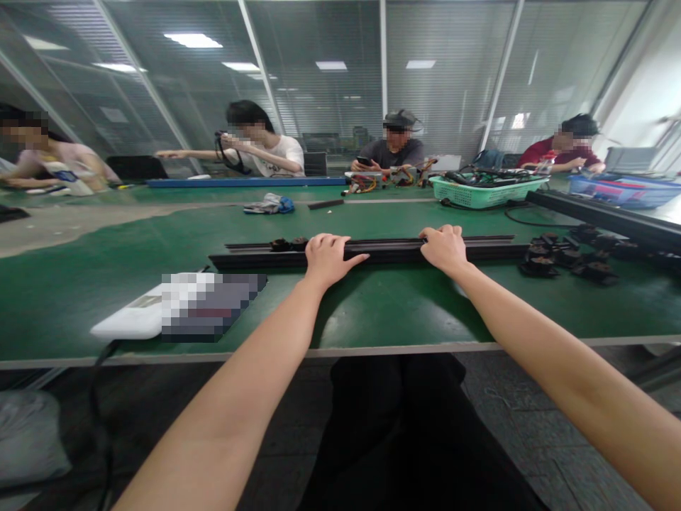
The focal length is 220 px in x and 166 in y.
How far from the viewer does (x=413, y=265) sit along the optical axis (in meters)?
0.405

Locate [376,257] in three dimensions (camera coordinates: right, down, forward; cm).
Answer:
(7.3, 0.5, 43.1)

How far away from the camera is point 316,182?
1.318m

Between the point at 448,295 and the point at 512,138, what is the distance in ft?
22.063

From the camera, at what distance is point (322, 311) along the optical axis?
33.6 centimetres

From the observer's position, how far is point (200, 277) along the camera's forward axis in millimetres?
428

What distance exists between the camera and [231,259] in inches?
18.70

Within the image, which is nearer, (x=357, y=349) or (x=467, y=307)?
(x=357, y=349)

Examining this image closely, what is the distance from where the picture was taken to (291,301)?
29.7cm

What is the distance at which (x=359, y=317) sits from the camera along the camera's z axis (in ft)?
1.032

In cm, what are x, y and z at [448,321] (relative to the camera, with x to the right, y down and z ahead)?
(14.8, 12.1, 27.6)

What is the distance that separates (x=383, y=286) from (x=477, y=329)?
0.163 meters

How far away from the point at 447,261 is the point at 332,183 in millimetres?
1124

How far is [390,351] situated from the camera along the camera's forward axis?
253 millimetres

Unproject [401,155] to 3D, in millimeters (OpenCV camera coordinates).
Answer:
(457, -975, 1621)

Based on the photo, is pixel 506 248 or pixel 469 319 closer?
pixel 469 319

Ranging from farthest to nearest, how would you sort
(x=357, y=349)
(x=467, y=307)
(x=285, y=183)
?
(x=285, y=183) → (x=467, y=307) → (x=357, y=349)

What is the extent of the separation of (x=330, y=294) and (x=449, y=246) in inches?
8.69

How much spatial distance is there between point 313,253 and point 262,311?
0.146m

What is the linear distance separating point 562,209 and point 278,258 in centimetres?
78.8

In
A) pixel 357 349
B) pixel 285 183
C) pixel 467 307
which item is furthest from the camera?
pixel 285 183

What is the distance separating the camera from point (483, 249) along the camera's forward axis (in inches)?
15.88
